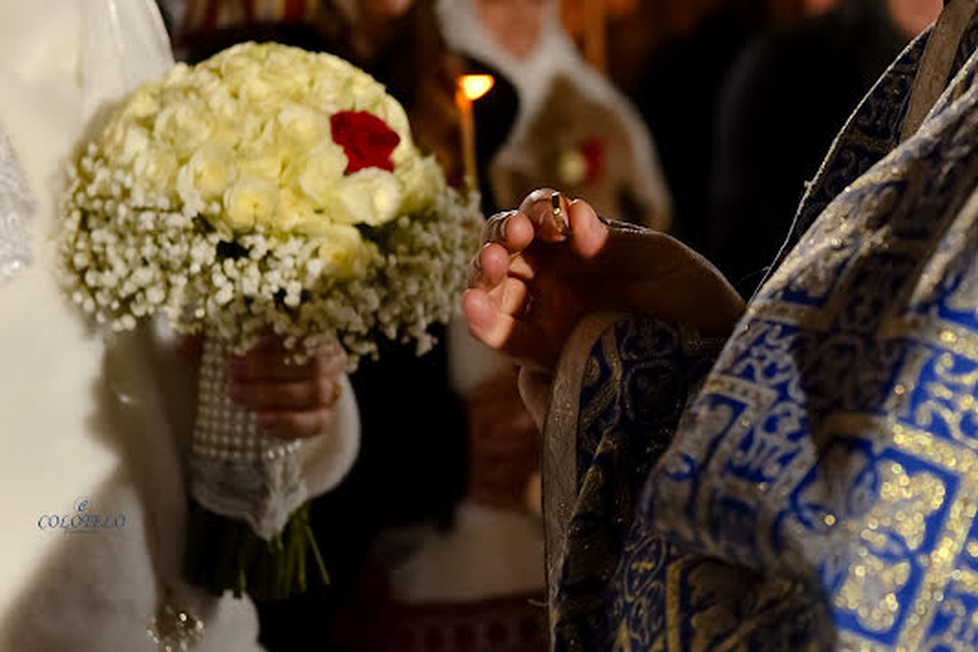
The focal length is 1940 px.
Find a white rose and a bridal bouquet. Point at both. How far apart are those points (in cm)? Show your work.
White rose: pixel (366, 198), depth ≈ 130.3 cm
Bridal bouquet: pixel (262, 238), depth ≈ 127.9 cm
Difference across the image ≈ 7.3 cm
Depth difference = 130.3 - 127.9 = 2.4 cm
Total distance = √(difference across the image² + depth difference²) = √(7.3² + 2.4²) = 7.7 cm
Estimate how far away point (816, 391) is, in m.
0.869
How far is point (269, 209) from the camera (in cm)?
127.8
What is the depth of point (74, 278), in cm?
131.2
